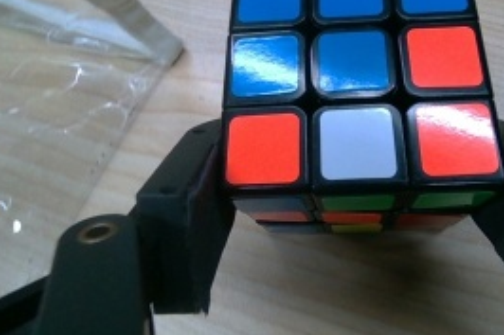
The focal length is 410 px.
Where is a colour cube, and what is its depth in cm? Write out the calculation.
Pixel: (362, 148)
Edges: (223, 101), (492, 92)
Size in the image = √((492 − 223)² + (101 − 92)²) = 269 px
Real size ≈ 5.0 cm
Depth = focal length × real size ÷ size in the image = 410 × 5.0 ÷ 269 = 7.6 cm
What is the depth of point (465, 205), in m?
0.081
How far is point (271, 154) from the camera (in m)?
0.075
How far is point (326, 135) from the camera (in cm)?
7.5
